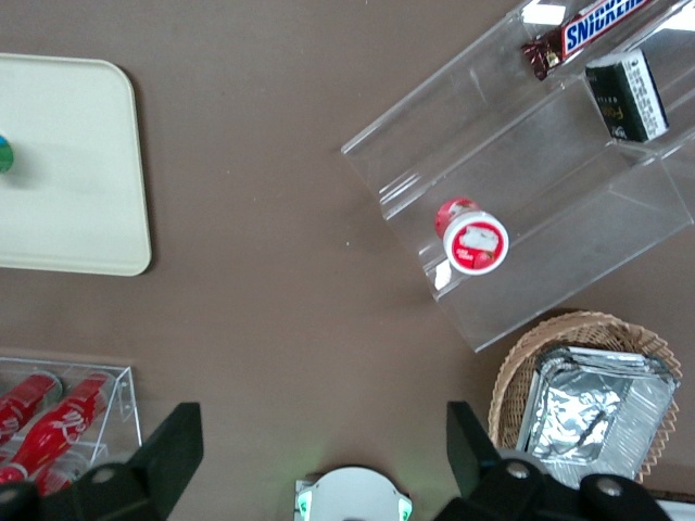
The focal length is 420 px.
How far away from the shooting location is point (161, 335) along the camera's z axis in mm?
608

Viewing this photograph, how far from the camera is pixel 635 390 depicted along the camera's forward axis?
539mm

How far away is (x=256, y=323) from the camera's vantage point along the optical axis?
0.595m

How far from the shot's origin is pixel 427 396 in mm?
628

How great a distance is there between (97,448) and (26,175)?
0.438m

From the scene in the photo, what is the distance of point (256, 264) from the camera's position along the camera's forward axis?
56.4 centimetres

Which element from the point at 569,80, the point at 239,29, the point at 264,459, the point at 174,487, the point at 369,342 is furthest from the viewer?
the point at 264,459

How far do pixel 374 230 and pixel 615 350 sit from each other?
1.172 ft

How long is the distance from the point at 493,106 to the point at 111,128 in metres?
0.459

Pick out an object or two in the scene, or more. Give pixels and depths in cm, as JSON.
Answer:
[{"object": "tray", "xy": [65, 216], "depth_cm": 54.8}, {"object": "green gum", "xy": [3, 152], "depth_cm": 50.8}]

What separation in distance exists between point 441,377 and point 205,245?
15.06 inches

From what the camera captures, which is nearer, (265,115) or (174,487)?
(174,487)

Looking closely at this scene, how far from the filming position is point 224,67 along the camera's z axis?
0.481m

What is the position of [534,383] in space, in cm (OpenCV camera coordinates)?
(23.1, 15.6, 52.8)

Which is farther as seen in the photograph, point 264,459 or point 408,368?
point 264,459

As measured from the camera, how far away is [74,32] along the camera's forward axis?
473mm

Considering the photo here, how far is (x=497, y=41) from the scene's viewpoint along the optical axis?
1.514 feet

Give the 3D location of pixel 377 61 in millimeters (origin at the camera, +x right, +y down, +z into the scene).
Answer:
(28, -228, 474)
